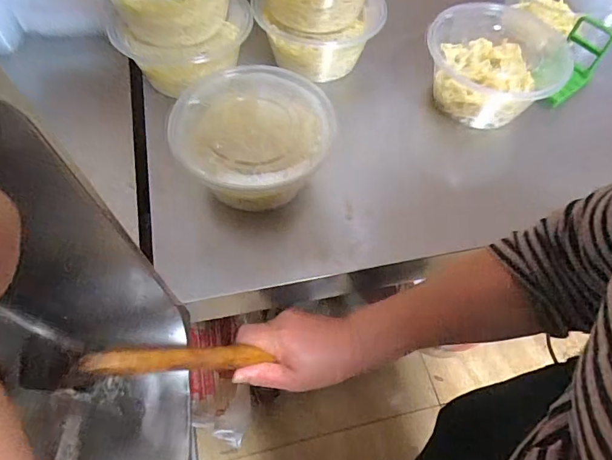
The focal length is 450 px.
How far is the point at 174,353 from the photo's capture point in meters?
0.35

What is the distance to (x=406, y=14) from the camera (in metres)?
0.96

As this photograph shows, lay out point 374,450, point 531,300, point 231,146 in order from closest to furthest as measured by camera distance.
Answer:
point 531,300
point 231,146
point 374,450

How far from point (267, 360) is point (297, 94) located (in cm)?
27.9

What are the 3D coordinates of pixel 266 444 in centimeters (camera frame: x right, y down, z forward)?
(-9.8, 53.0, 110.1)

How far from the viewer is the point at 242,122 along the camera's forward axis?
1.531ft

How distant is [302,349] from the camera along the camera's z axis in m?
0.40

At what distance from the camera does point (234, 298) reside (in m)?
0.45

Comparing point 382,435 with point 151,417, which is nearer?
point 151,417

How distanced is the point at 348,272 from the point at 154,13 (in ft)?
1.10

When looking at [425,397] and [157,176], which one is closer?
[157,176]

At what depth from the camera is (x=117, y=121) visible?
0.77 metres

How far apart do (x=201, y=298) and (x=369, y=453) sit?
881mm

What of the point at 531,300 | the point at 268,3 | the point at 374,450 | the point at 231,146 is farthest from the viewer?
the point at 374,450

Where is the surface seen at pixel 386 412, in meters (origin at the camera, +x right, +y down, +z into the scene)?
(0.208, 0.471, 1.147)

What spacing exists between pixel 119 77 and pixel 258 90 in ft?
1.10

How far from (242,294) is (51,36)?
47.0cm

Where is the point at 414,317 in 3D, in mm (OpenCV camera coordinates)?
(97, 77, 396)

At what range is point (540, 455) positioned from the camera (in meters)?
0.28

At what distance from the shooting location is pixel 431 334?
15.77 inches

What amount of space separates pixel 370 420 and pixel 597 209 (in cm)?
95.9

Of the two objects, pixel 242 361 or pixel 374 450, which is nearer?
pixel 242 361

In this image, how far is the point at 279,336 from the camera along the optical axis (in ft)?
1.31
